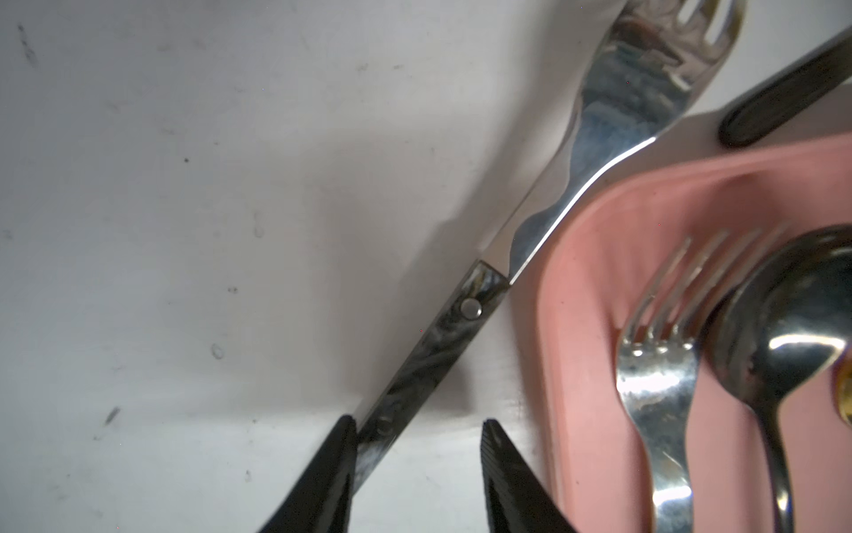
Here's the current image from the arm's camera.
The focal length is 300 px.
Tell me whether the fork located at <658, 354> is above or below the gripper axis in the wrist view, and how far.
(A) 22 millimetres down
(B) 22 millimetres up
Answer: B
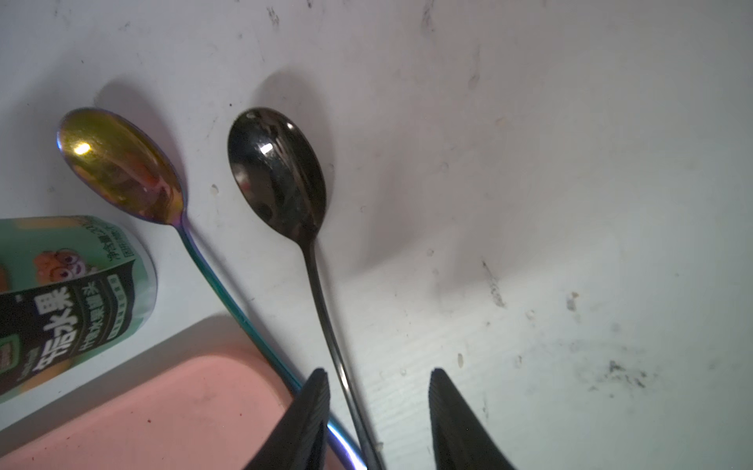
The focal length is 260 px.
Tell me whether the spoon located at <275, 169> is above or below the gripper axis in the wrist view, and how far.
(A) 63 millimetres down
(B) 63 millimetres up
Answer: B
